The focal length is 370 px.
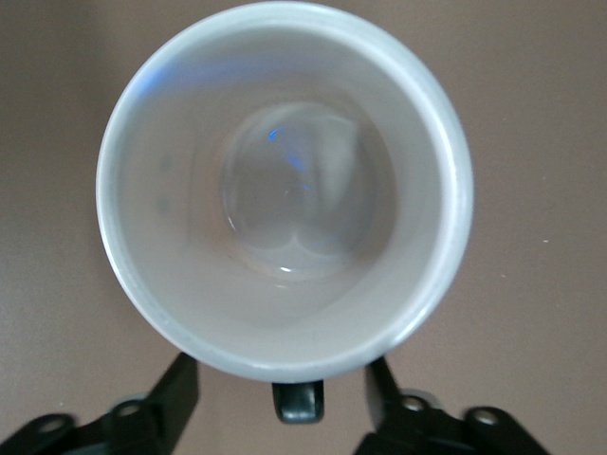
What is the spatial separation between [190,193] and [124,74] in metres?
0.077

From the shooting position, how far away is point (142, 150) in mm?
105

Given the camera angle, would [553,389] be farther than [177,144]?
Yes

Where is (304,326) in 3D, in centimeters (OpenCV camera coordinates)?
(0.0, 3.0, 11.2)

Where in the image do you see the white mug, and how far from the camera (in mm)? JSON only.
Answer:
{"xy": [285, 190], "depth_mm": 176}

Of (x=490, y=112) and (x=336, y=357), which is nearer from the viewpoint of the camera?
(x=336, y=357)

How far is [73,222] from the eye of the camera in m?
0.182

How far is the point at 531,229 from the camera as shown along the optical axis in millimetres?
174

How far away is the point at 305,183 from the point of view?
17.5 cm

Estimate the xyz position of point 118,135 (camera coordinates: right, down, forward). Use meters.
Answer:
(-0.048, -0.024, 0.094)

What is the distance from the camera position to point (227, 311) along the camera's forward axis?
0.113 m

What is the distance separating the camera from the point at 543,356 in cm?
18.1

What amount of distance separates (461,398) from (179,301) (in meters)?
0.156

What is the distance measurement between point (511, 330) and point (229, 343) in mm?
148

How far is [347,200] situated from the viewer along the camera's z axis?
0.576 ft

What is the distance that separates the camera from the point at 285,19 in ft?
0.297

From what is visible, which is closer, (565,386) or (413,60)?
(413,60)

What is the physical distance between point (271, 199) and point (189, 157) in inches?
1.90
